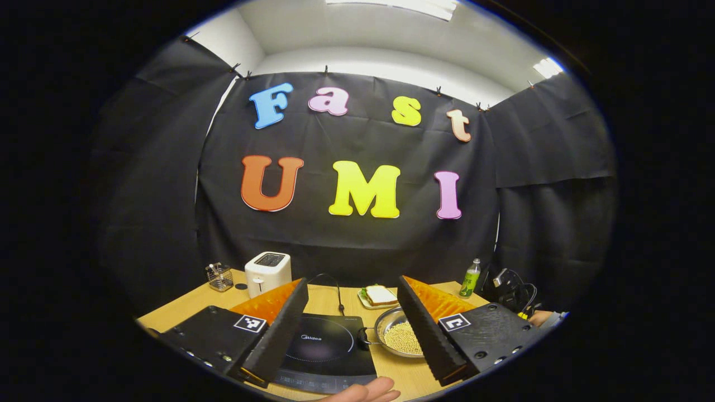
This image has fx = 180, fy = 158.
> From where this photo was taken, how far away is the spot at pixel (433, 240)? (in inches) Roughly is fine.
33in
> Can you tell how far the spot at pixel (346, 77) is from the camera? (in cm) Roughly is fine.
87cm
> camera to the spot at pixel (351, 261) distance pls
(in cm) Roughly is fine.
79cm
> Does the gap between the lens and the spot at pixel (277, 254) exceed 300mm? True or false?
true
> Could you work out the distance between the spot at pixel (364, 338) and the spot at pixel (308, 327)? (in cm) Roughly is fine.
13cm
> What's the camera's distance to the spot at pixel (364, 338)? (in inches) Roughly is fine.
11in
